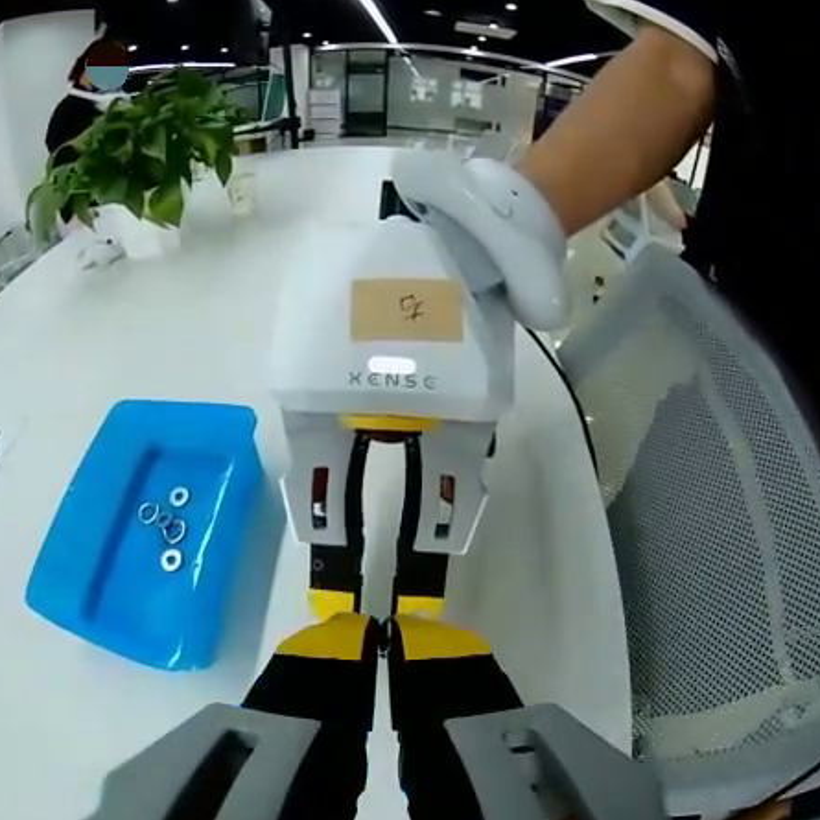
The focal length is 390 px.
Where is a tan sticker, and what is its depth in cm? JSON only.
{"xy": [391, 308], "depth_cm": 8.4}
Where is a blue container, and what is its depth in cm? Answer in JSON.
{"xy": [100, 585], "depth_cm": 20.2}
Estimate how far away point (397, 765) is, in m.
0.153
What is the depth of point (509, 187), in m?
0.074
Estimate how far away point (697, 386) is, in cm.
23.7
